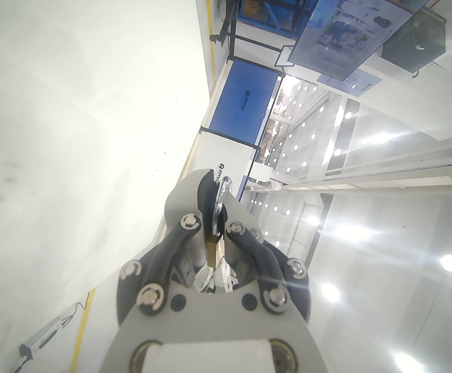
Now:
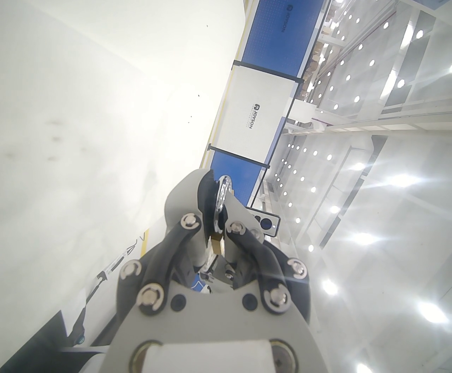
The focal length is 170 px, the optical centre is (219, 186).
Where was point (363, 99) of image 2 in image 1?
[309, 164]
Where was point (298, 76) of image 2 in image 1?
[256, 144]
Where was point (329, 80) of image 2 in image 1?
[281, 148]
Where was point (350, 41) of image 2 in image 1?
[295, 120]
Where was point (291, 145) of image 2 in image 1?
[254, 201]
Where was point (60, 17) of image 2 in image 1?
[42, 77]
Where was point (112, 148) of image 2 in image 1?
[65, 194]
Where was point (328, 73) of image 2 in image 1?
[280, 143]
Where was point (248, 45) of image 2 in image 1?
[215, 117]
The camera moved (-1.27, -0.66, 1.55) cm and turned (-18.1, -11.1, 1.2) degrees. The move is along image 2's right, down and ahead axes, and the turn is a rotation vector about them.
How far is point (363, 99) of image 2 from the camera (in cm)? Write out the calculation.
Same point in image 1: (309, 164)
Lens distortion: too large to triangulate
Estimated depth ≈ 402.6 cm
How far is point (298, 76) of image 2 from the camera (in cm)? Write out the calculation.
Same point in image 1: (256, 144)
Lens distortion: small
With the camera's turn undone = (256, 144) rotated by (18.1, 11.1, -1.2) degrees = (300, 73)
Parallax in y = 73 - 76 = -3 px, too small to triangulate
Estimated depth ≈ 251.8 cm
